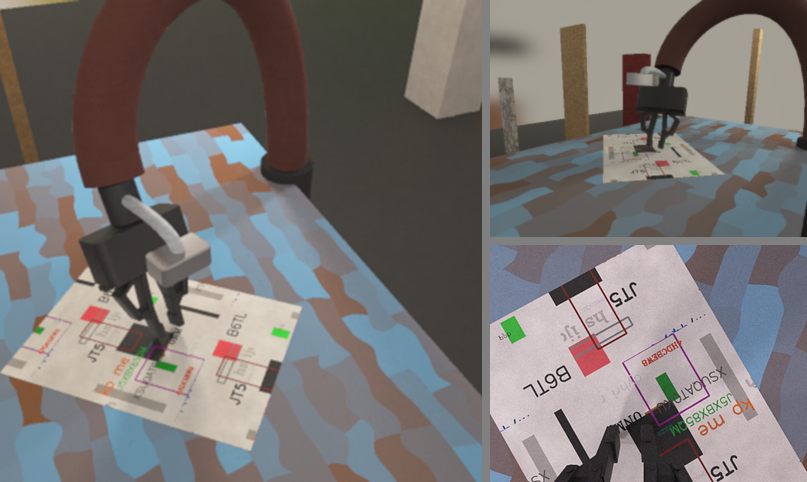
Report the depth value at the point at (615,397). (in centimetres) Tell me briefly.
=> From the lens, the point at (615,397) is about 14.4 cm away.
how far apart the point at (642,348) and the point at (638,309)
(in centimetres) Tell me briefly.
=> Between the point at (642,348) and the point at (638,309), the distance is 3.5 cm.
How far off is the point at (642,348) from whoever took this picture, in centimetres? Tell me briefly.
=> Measured from the camera, the point at (642,348) is 14.6 cm away.
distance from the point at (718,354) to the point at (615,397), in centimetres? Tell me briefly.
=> From the point at (718,354) to the point at (615,397) it is 9.8 cm.
